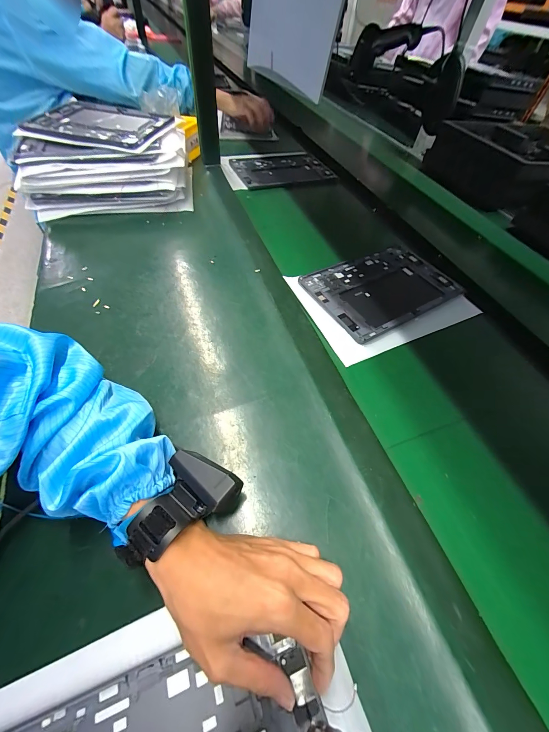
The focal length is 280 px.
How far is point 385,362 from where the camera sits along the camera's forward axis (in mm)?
398

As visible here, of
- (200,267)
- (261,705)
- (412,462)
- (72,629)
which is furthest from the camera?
(200,267)

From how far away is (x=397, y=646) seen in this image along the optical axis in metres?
0.226

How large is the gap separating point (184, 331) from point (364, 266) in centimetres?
36.1

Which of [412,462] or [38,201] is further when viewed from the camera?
[38,201]

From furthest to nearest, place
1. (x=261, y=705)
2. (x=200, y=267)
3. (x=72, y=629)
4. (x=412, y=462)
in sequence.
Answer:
(x=200, y=267) → (x=412, y=462) → (x=72, y=629) → (x=261, y=705)

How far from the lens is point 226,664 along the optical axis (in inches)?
7.38

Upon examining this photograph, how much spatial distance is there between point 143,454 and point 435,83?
1259 mm

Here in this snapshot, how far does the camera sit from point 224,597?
19.3 cm

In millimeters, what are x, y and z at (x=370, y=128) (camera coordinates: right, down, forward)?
(363, -902, 1055)

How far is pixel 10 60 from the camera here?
2.521ft

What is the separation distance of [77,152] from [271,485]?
69.9 centimetres

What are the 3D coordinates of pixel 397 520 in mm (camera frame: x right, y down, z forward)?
(121, 152, 275)

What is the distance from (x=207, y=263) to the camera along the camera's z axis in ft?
1.645

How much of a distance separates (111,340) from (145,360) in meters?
0.066

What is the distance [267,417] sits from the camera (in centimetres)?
33.4

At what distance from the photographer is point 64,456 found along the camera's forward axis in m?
0.228

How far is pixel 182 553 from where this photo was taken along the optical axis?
21.4 cm

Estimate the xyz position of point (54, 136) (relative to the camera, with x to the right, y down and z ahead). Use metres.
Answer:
(-0.425, -0.444, 0.539)

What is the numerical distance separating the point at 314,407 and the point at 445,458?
0.161 metres

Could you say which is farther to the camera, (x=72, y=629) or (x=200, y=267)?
(x=200, y=267)

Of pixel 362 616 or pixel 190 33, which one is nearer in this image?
pixel 362 616

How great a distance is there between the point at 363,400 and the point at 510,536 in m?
0.192
